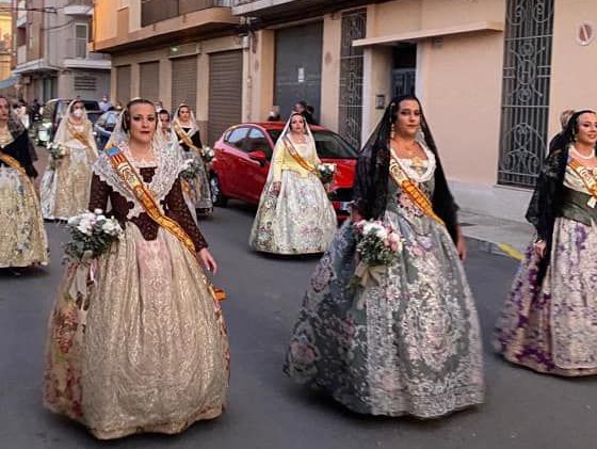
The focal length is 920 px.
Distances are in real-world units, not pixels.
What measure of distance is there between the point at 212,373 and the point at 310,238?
5978 millimetres

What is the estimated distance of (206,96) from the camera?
27.0 metres

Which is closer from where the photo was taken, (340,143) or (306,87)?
(340,143)

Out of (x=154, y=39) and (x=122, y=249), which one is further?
(x=154, y=39)

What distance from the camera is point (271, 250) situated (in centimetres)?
1080

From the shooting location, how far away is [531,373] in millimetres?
6178

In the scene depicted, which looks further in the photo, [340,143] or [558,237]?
[340,143]

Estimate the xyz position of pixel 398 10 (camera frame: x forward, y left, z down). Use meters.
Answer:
(17.08, -1.85, -3.98)

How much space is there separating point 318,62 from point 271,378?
50.4 feet

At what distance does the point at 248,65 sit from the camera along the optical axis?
2363 cm

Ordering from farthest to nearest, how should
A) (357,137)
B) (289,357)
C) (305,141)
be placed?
(357,137) → (305,141) → (289,357)

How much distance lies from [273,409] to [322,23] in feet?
52.6

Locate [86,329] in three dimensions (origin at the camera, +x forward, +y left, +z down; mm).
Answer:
(4639, 1078, 532)

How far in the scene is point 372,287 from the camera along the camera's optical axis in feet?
16.4

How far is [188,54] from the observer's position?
2831 cm

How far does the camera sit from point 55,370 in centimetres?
489

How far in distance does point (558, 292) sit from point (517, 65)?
8.80 meters

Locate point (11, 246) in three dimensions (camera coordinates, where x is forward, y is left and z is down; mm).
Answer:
(9234, 2918, 227)

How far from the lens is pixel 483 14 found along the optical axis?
14709mm

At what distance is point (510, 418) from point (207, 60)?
74.4 ft

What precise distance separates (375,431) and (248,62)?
19463 millimetres

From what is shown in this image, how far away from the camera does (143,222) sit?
4889 mm

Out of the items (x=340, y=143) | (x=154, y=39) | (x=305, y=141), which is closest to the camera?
(x=305, y=141)
